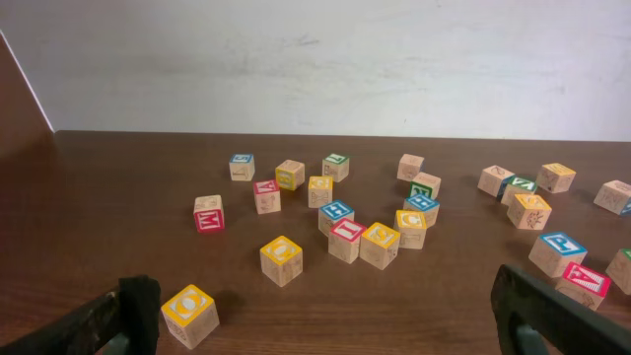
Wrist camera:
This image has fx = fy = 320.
How much does the wrist need to advance for the fingertips to be even with the wooden cube seen at (189, 311)? Tell me briefly.
About 10.8 cm, forward only.
Compared with the jaws, is the wooden cube seen at (189, 311) on the left or the right? Tell me briefly.
left
